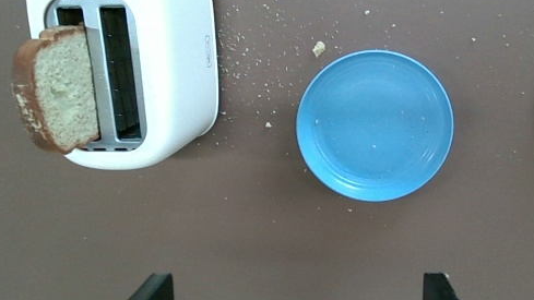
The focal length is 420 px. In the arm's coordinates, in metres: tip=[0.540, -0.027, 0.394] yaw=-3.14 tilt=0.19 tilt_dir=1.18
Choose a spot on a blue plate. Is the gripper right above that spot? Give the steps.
Blue plate: at (376, 127)
Where the gripper would land: (341, 89)
Offset right in the picture: about 0.044 m
Offset up in the picture: about -0.050 m
Picture right, in the arm's axes = (cos(yaw), sin(yaw)) = (cos(-3.14), sin(-3.14)) = (-1.000, -0.002)
Picture up, in the arm's axes = (-sin(yaw), cos(yaw)) = (0.002, -1.000)
Move = offset right * picture right + offset up * picture up = 0.044 * (-1.000, -0.002) + (-0.050) * (0.002, -1.000) = (-0.044, 0.050) m
New position = tip + move = (0.540, -0.027) + (-0.044, 0.050) = (0.496, 0.023) m
Distance to move = sqrt((-0.044)^2 + 0.050^2) = 0.067 m
Lined up (within 0.02 m)? 0.067 >= 0.02, so no
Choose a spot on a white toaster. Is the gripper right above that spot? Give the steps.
White toaster: at (176, 42)
Where the gripper would land: (341, 89)
Offset right in the picture: about -0.158 m
Offset up in the picture: about 0.073 m
Picture right, in the arm's axes = (cos(yaw), sin(yaw)) = (cos(-3.14), sin(-3.14)) = (-1.000, -0.002)
Picture up, in the arm's axes = (-sin(yaw), cos(yaw)) = (0.002, -1.000)
Move = offset right * picture right + offset up * picture up = -0.158 * (-1.000, -0.002) + 0.073 * (0.002, -1.000) = (0.158, -0.073) m
New position = tip + move = (0.540, -0.027) + (0.158, -0.073) = (0.698, -0.100) m
Distance to move = sqrt(0.158^2 + (-0.073)^2) = 0.174 m
Lined up (within 0.02 m)? 0.174 >= 0.02, so no
